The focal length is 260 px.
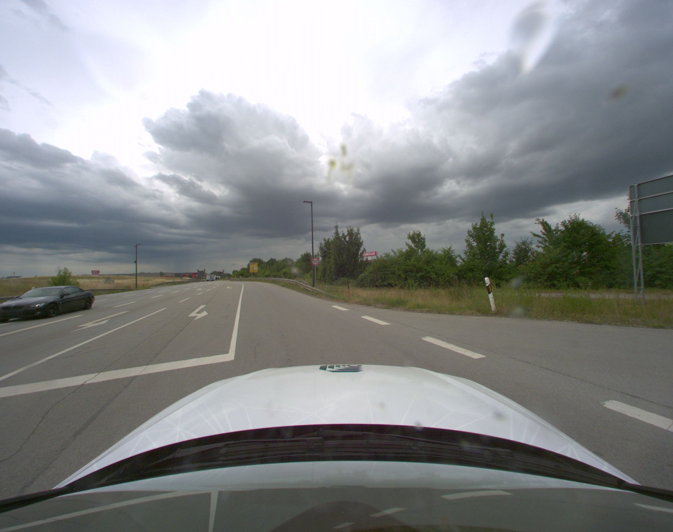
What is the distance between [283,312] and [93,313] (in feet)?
31.8

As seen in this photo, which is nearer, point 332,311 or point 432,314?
point 432,314

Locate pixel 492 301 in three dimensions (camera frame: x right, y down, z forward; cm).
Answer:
(466, 105, 776)

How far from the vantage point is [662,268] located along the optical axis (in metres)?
12.5

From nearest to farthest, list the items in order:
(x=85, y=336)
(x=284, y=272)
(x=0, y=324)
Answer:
(x=85, y=336), (x=0, y=324), (x=284, y=272)

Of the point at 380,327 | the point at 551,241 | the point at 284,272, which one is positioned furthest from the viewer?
the point at 284,272

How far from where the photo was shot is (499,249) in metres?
18.3

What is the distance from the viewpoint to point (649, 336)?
482 centimetres

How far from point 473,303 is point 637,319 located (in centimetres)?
352

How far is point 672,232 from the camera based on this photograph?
25.7 ft

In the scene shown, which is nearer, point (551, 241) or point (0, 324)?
point (0, 324)

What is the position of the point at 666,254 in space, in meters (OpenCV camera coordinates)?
(16.06, -0.54, 12.62)

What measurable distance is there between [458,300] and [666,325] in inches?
204

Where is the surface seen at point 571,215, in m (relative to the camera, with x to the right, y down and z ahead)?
(14.47, -3.09, 15.98)

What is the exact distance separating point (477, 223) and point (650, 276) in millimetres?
8471

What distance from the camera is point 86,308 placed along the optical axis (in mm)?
14201

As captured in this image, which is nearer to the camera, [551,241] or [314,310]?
[314,310]

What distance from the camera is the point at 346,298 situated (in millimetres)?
12777

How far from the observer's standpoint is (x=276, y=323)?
7.79 meters

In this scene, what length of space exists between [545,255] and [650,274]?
4281 millimetres

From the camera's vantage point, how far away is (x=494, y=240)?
1805 cm

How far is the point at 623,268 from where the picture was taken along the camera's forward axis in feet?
44.4

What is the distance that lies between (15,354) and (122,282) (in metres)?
60.8
